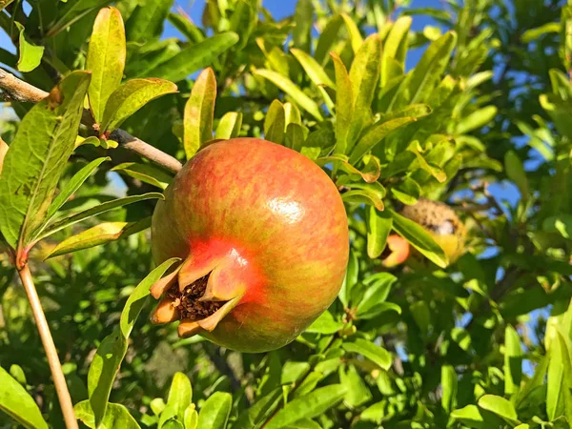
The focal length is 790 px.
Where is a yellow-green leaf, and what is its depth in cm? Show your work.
Location: (105, 58)
Opposite edges: (97, 122), (112, 8)
Size in the image = √((112 − 97)² + (122 − 8)²) = 115 px
Actual size ≈ 4.5 cm
Distance = focal length × actual size / size in the image = 790 × 4.5 / 115 = 30.9 cm
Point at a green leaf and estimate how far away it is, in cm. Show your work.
Location: (95, 212)
Opposite edges: (36, 237), (161, 194)
Size in the image = √((161 − 36)² + (237 − 194)²) = 132 px
Actual size ≈ 4.9 cm
Distance = focal length × actual size / size in the image = 790 × 4.9 / 132 = 29.3 cm
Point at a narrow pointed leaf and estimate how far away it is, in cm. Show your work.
Location: (118, 346)
Opposite edges: (95, 426), (166, 260)
Size in the image = √((166 − 95)² + (426 − 260)²) = 181 px
Actual size ≈ 6.9 cm
Distance = focal length × actual size / size in the image = 790 × 6.9 / 181 = 30.1 cm
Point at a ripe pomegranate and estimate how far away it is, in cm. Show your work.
Location: (250, 245)
Opposite edges: (225, 346), (275, 144)
Size in the image = √((275 − 225)² + (346 − 144)²) = 208 px
Actual size ≈ 7.8 cm
Distance = focal length × actual size / size in the image = 790 × 7.8 / 208 = 29.6 cm
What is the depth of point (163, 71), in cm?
38.6
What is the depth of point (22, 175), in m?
0.272
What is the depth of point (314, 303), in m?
0.298
